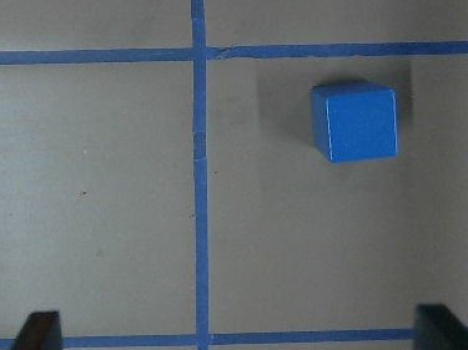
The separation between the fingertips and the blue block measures 270 millimetres.
